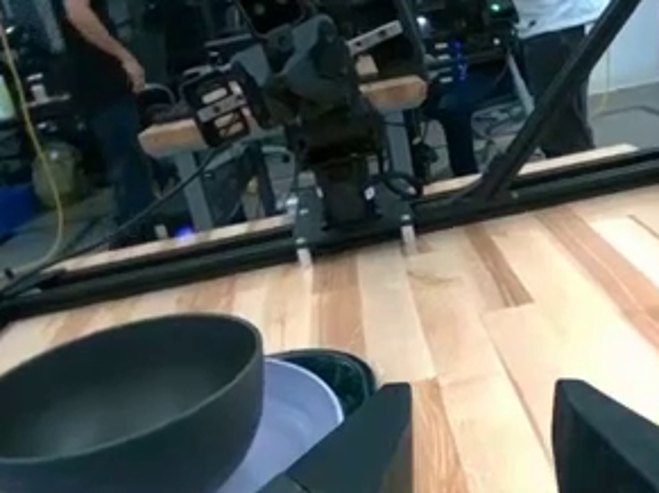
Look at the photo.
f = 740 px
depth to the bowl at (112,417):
17.1 inches
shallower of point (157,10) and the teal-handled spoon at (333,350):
Not visible
